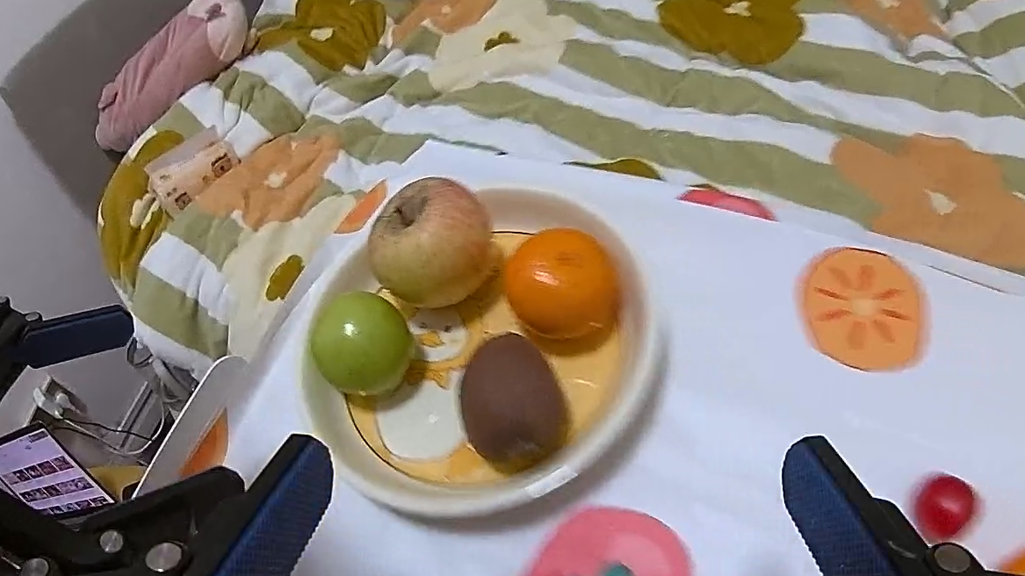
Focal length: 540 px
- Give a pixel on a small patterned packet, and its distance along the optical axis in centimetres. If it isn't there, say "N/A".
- (191, 171), 70.9 cm
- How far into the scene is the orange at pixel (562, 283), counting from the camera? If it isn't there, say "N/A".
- approx. 25.7 cm
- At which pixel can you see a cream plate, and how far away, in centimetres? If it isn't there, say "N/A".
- (644, 338), 24.8 cm
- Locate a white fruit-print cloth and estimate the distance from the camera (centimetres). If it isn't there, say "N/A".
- (727, 391), 25.8 cm
